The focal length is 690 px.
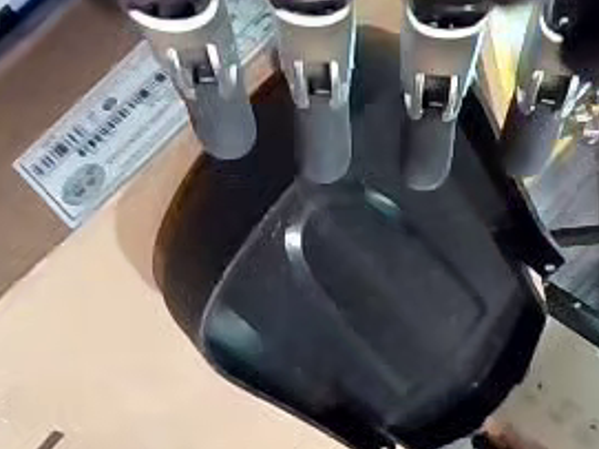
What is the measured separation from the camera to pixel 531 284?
418 millimetres

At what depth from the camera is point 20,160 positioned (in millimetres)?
245

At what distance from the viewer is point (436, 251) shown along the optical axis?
362 millimetres

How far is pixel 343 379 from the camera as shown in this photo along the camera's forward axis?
0.356 m

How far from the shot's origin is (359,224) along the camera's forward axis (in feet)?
1.070

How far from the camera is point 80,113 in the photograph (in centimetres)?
24.8

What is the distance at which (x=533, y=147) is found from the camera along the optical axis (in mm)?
155

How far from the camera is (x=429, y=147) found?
0.171 m
